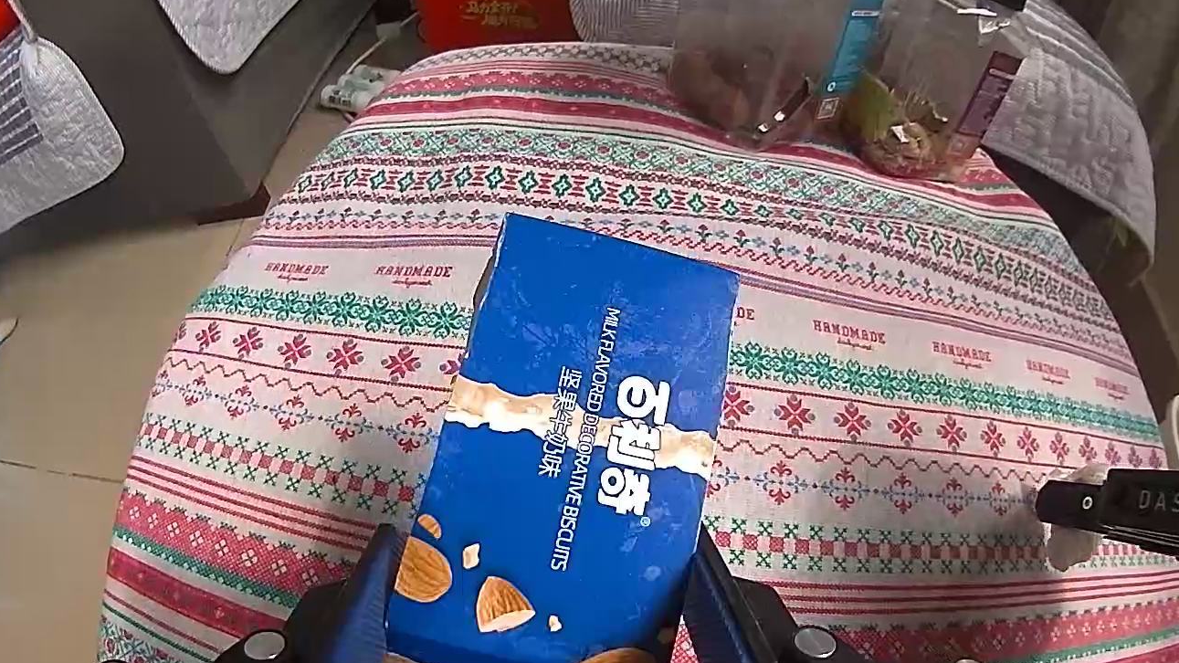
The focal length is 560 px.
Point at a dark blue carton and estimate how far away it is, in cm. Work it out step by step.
Position in the image: (538, 593)
Edges: (438, 447), (700, 508)
Span in pixels = sqrt((700 - 438)^2 + (508 - 447)^2) = 269 px
Physical span: about 5.1 cm
Distance = focal length * physical span / span in pixels = 560 * 5.1 / 269 = 10.6 cm
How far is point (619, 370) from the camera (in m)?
0.108
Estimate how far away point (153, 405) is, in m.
0.237
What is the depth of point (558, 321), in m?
0.111
